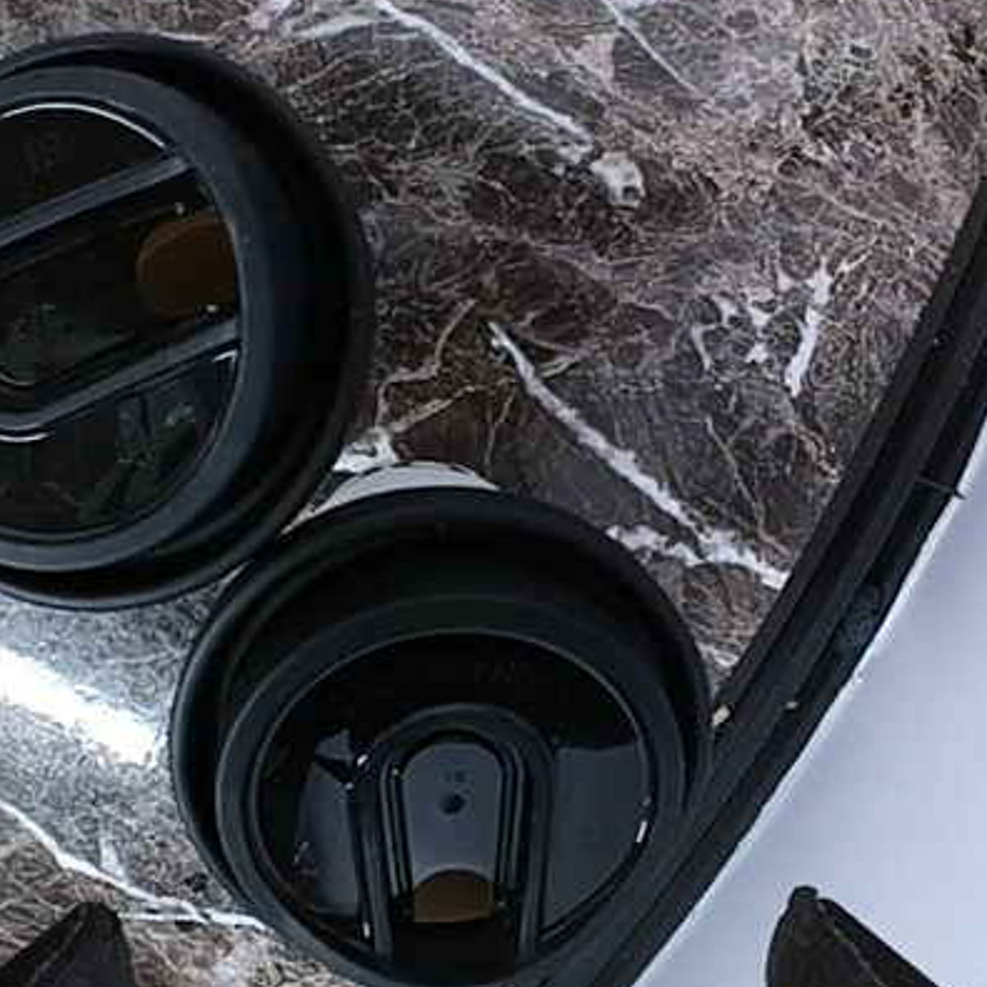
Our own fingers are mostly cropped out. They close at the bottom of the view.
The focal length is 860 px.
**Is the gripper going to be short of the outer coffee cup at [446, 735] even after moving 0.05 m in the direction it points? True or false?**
False.

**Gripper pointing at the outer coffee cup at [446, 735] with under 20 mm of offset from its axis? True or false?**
True.

